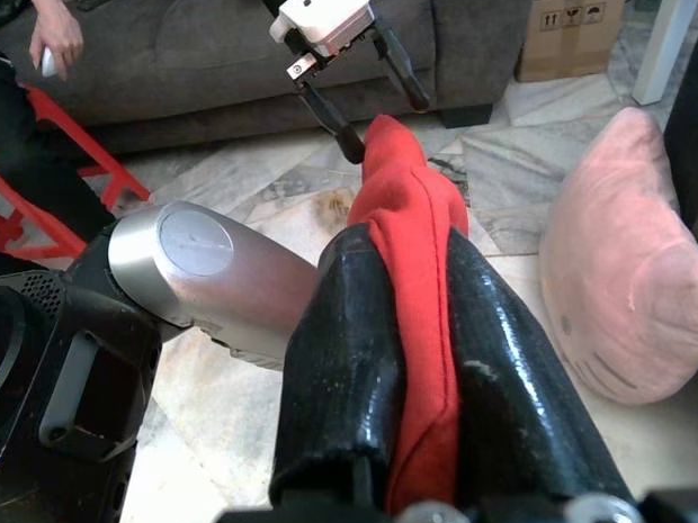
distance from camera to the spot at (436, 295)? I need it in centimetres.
6.3cm
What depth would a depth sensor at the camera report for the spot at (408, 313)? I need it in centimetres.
6.3cm
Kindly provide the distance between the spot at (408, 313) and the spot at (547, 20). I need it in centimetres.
133.7cm
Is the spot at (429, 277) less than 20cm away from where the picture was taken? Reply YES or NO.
YES
